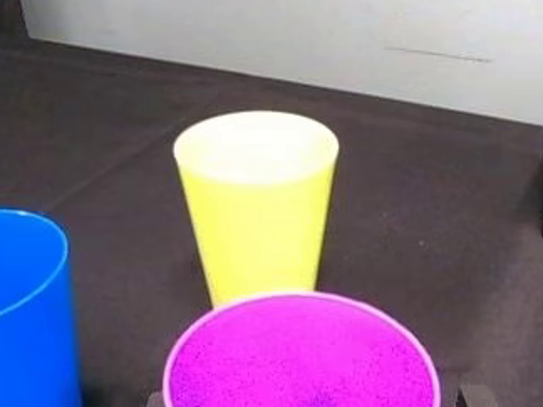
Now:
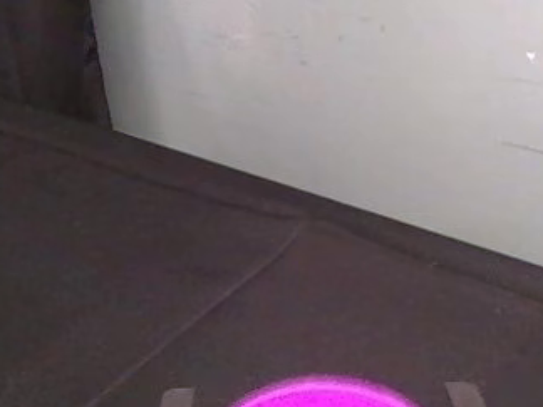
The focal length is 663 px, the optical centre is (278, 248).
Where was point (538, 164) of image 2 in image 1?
[415, 63]
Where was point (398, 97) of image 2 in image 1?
[294, 15]
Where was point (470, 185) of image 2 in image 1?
[361, 88]
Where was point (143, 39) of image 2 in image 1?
out of view
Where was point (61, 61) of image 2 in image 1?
out of view
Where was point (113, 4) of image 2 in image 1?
out of view
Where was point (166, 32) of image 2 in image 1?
out of view
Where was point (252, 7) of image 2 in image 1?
out of view
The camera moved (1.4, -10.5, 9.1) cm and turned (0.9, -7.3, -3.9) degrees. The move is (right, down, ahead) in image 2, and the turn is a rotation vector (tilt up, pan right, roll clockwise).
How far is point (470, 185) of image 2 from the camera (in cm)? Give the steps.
In image 1: (361, 88)
Lens distortion: small
Corrected for the turn = (361, 88) rotated by (-0.9, 7.3, 3.9) degrees = (459, 104)
Parallax in y = 104 - 185 = -81 px
Pixels from centre = 104 - 248 = -144 px
Depth = (focal length * move down - pixels from centre * move ahead) / parallax = (663 * (-10.5) - (-144) * 9.1) / (-81) = (-6961.5 - (-1310.4)) / (-81) = -5651.1 / (-81) = 69.8 cm
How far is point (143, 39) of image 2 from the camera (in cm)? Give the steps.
In image 1: out of view, so can't triangulate
Depth: about 90.9 cm
